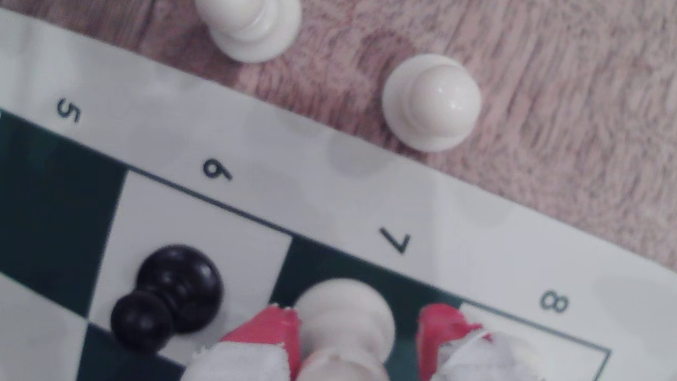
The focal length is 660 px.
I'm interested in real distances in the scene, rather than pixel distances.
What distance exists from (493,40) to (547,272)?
0.159 feet

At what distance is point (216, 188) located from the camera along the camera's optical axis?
0.428 ft

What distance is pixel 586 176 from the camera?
0.415 feet

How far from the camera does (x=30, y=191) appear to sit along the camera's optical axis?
13.3cm

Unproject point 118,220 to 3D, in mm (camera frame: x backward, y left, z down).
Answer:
(-132, 47, 6)

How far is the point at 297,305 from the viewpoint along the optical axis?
128mm

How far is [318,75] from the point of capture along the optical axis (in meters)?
0.127

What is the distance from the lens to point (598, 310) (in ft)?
0.422

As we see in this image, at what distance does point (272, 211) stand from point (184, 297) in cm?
2.5

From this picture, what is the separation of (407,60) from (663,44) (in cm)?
5.7

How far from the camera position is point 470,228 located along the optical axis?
0.128m

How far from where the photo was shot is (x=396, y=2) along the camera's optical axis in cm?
12.5

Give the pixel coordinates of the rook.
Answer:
(343, 350)

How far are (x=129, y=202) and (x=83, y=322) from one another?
0.102ft

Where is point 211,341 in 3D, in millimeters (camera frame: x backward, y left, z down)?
(-134, 27, 32)
